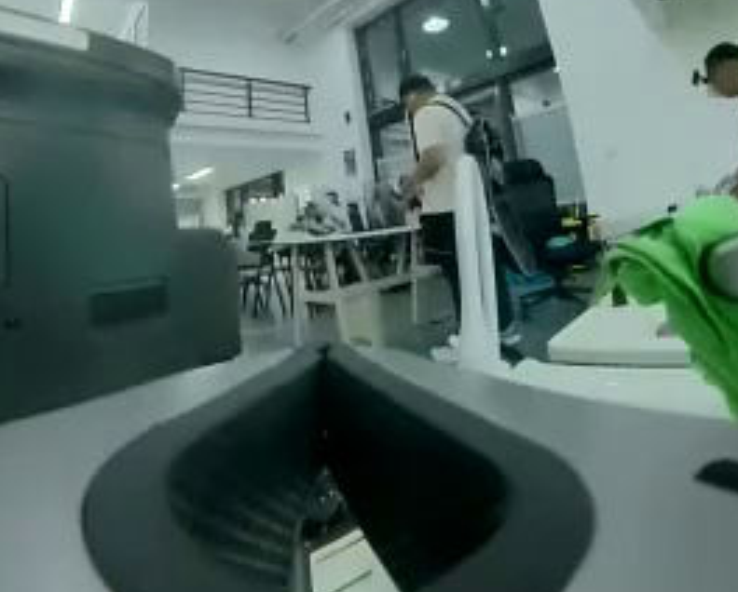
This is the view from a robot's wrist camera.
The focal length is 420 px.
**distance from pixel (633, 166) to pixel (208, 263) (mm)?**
It comes to 4020 millimetres.

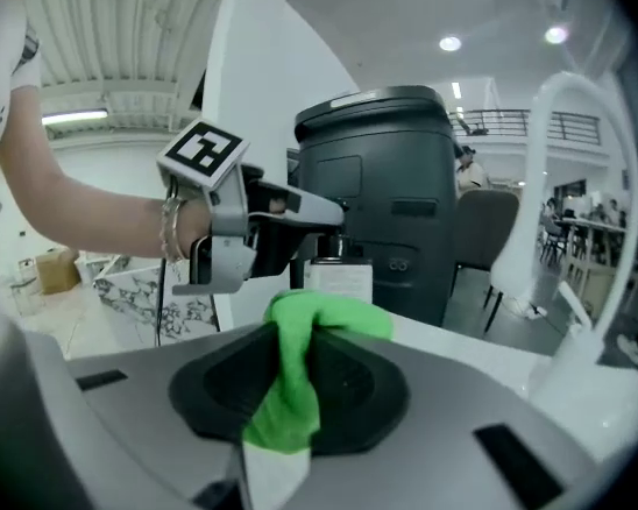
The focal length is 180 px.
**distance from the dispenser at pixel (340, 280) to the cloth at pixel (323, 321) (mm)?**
It comes to 74 millimetres.

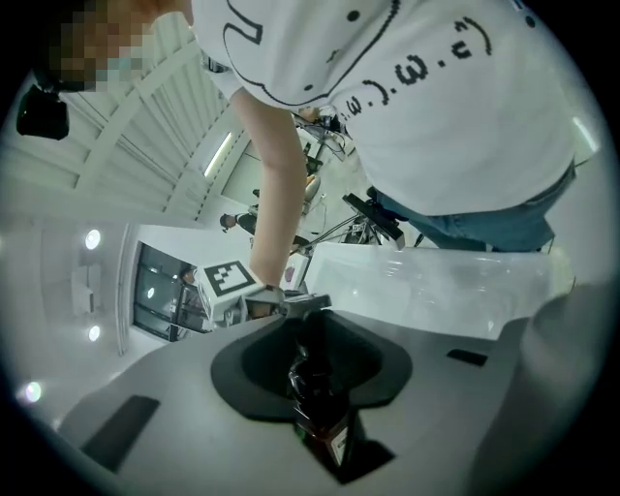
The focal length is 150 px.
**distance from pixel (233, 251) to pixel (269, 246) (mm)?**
It comes to 4221 millimetres.

